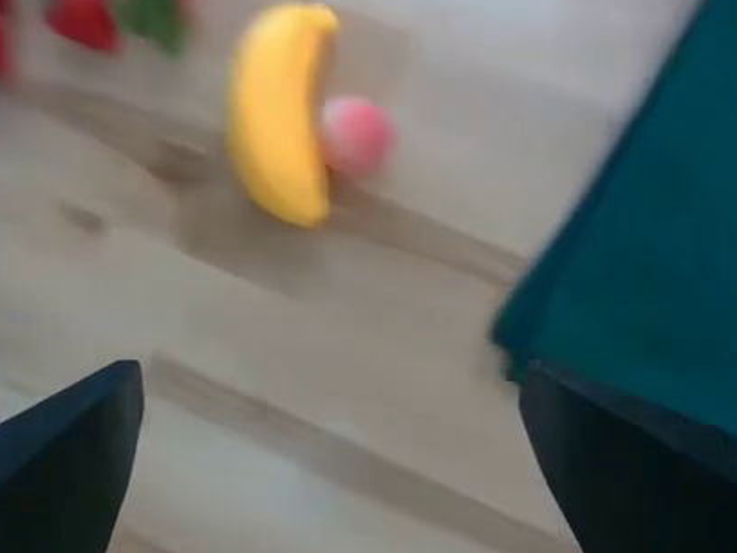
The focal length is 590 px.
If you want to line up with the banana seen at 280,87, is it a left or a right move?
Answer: left
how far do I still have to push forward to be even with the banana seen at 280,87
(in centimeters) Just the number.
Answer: 15.3
